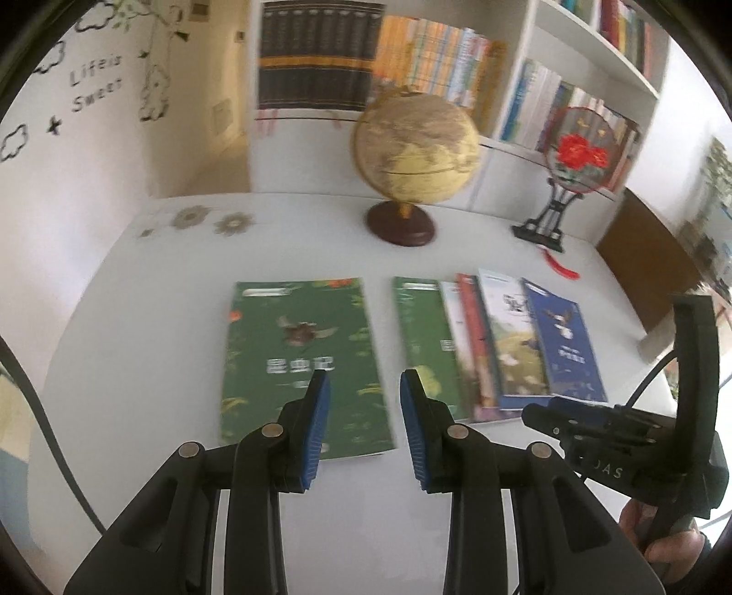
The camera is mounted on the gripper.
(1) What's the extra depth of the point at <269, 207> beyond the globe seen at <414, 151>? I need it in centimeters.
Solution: 18.8
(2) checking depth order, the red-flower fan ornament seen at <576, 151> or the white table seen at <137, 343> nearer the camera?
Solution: white table
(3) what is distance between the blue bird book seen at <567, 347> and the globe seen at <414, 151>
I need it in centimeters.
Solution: 38.3
